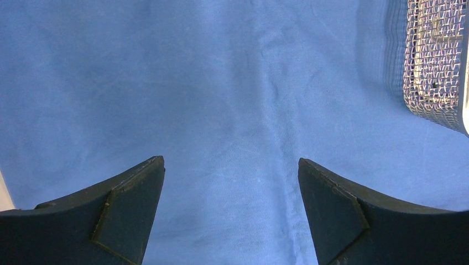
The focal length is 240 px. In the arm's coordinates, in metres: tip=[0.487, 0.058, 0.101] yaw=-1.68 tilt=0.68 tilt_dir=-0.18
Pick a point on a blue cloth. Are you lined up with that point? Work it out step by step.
Blue cloth: at (236, 86)
Where the gripper would land, going straight down: (226, 137)
Gap right in the picture ~ 0.009 m
Gap up in the picture ~ 0.047 m
Picture right, in the arm's axes = (cos(yaw), sin(yaw)) = (cos(-1.68), sin(-1.68)) = (-0.109, -0.994)
Picture up, in the arm's axes = (-sin(yaw), cos(yaw)) = (0.994, -0.109)
Move = gap right * picture right + gap up * picture up = 0.009 * (-0.109, -0.994) + 0.047 * (0.994, -0.109) = (0.046, -0.014) m
Target = tip + move = (0.487, 0.058) + (0.046, -0.014) = (0.533, 0.044) m
Distance to move = sqrt(0.046**2 + (-0.014)**2) = 0.048 m
Lined up (within 0.02 m)? 0.048 >= 0.02, so no
